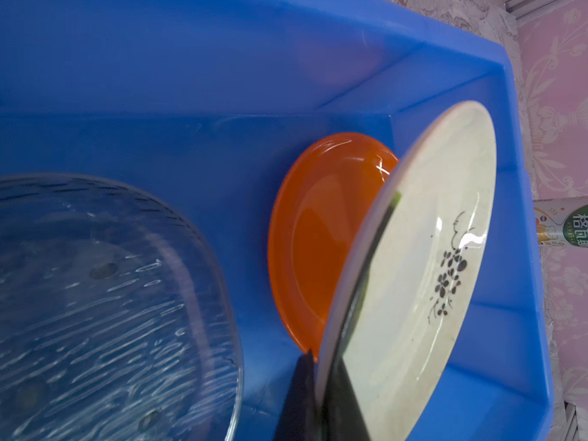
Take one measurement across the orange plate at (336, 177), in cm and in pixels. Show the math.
Physical size ≈ 12.1 cm
Edges: (281, 316), (355, 133)
Apparent size = √((355 - 281)² + (316 - 133)²) = 197 px
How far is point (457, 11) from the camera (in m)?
0.37
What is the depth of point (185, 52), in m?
0.10
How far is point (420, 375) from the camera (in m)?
0.16
